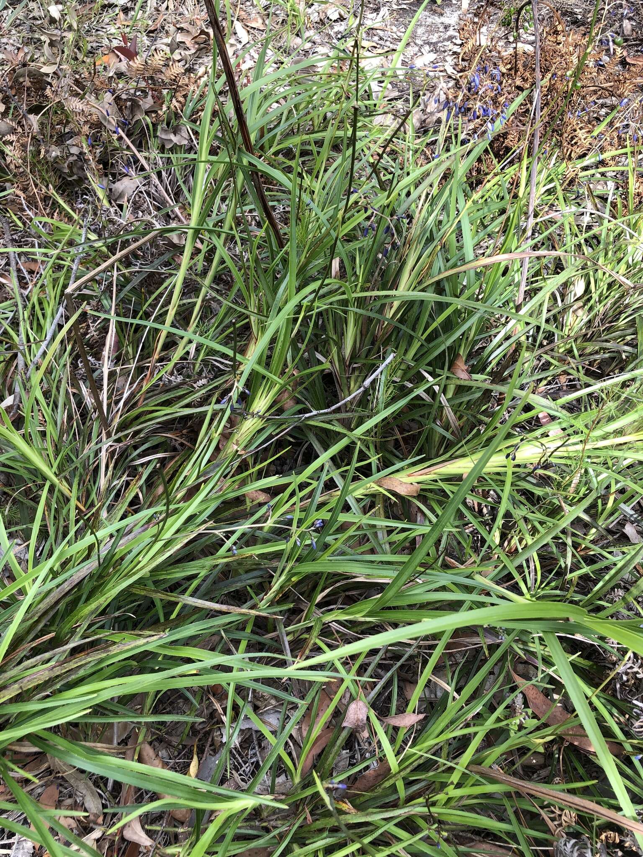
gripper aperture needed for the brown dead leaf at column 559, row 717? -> 0.8 in
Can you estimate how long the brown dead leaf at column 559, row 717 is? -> 6.1 in
